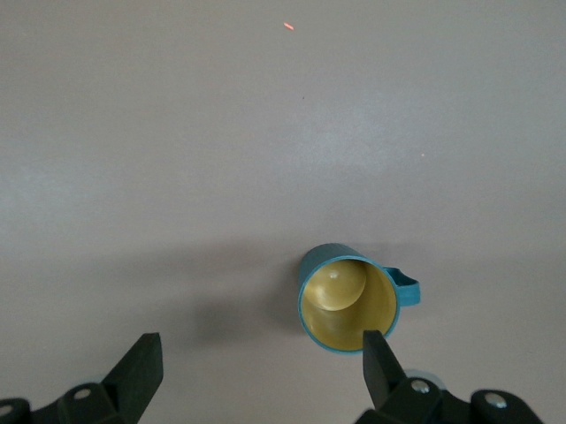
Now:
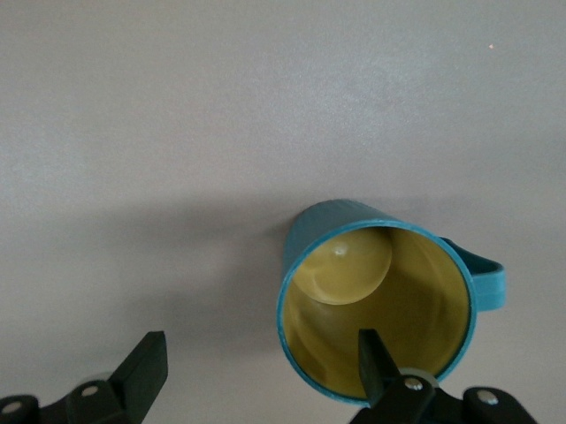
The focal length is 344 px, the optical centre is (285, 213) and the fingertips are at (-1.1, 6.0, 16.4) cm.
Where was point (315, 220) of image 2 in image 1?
[318, 255]
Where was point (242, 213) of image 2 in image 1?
[272, 250]
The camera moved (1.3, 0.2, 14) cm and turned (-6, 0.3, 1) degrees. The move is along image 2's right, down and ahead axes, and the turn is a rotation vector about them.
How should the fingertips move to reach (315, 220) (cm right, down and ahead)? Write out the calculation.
Match in image 1: (318, 255)
Lens distortion: small
With the camera's turn undone = (318, 255) rotated by (6, -0.3, -1) degrees = (316, 218)
Shift in y = 218 − 220 = -2 px, too small to triangulate
Estimated depth ≈ 18.1 cm
Right of the camera = (x − centre x) × depth / focal length = (315 − 285) × 18.1 / 344 = 1.6 cm
Down from the camera = (y − centre y) × depth / focal length = (220 − 213) × 18.1 / 344 = 0.4 cm
From the fingertips = (right, down, depth) − fingertips = (1.6, 0.4, 18.1) − (-1.1, 6.0, 16.4) = (2.7, -5.6, 1.7) cm
Between the fingers? no
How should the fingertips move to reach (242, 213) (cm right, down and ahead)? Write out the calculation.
Match in image 1: (272, 250)
Lens distortion: small
With the camera's turn undone = (272, 250) rotated by (6, -0.3, -1) degrees = (271, 214)
Shift in x = 271 − 242 = 29 px
Pixels from centre = 271 − 285 = -14 px
Depth = (focal length × move right − pixels from centre × move ahead) / shift = (344 × 1.3 − (-14) × 14) / 29 = (447.2 − (-196)) / 29 = 643.2 / 29 = 22.2 cm
Right of the camera = (x − centre x) × depth / focal length = (242 − 285) × 22.2 / 344 = -2.8 cm
Down from the camera = (y − centre y) × depth / focal length = (213 − 213) × 22.2 / 344 = 0.0 cm
From the fingertips = (right, down, depth) − fingertips = (-2.8, 0.0, 22.2) − (-1.1, 6.0, 16.4) = (-1.7, -6.0, 5.8) cm
Between the fingers? no
